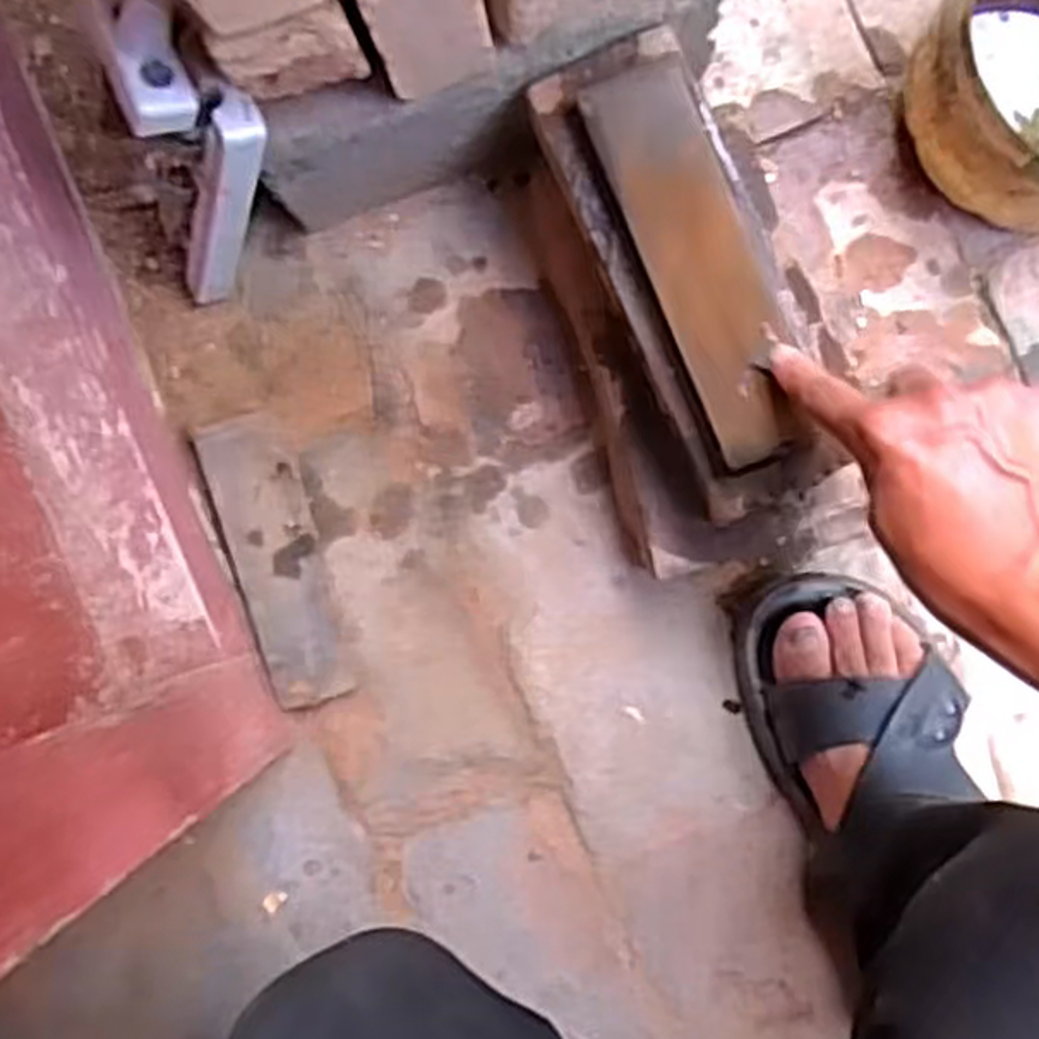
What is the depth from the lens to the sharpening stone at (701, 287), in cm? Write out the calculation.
Edges: (622, 68), (785, 450)
Real size parallel to the image plane ≈ 20.3 cm
Size in pixels = sqrt((785 - 622)^2 + (450 - 68)^2) = 415 px
Focal length ≈ 1150 px
Depth = focal length * real size / size in pixels = 1150 * 20.3 / 415 = 56.3 cm
